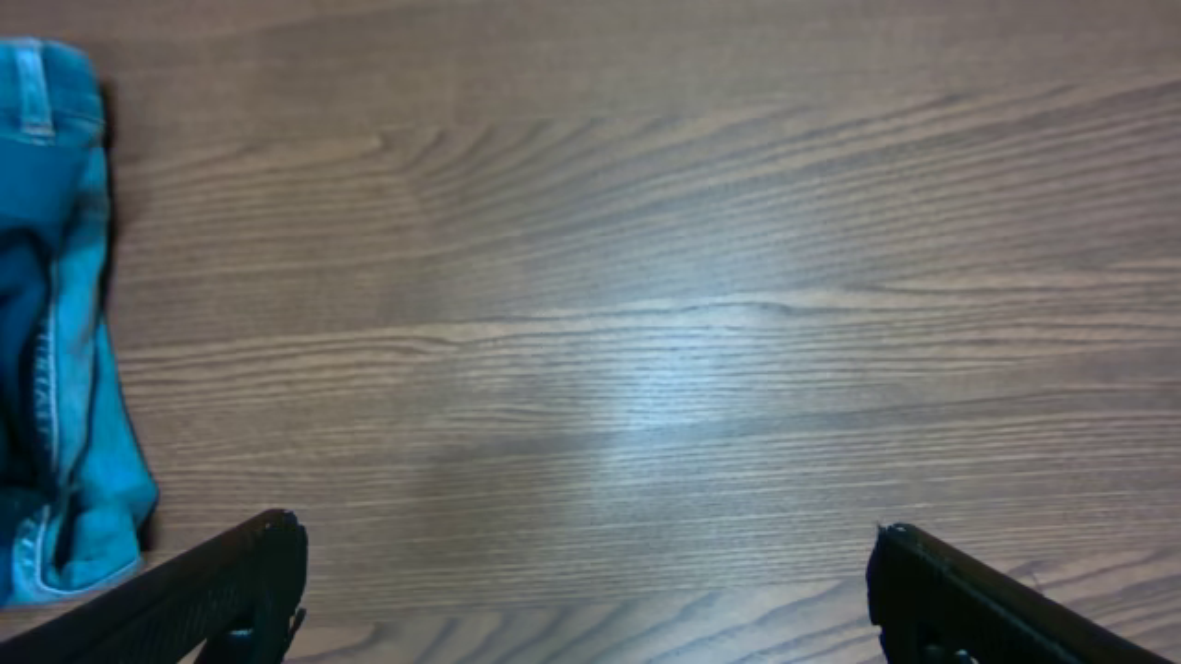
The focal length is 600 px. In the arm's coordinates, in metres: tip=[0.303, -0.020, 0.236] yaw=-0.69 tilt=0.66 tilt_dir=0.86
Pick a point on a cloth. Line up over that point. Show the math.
Cloth: at (76, 480)
Going straight down, the gripper lands at: (583, 480)
Offset right in the picture: about -0.270 m
Offset up in the picture: about -0.003 m
Picture right, in the arm's axes = (cos(yaw), sin(yaw)) = (cos(-0.69), sin(-0.69)) = (0.771, -0.637)
Picture up, in the arm's axes = (-sin(yaw), cos(yaw)) = (0.637, 0.771)
Move = offset right * picture right + offset up * picture up = -0.270 * (0.771, -0.637) + (-0.003) * (0.637, 0.771) = (-0.210, 0.170) m
New position = tip + move = (0.303, -0.020) + (-0.210, 0.170) = (0.093, 0.150) m
Length of the move = sqrt((-0.210)^2 + 0.170^2) = 0.270 m
Lined up to begin with (within 0.02 m)? 0.270 >= 0.02, so no
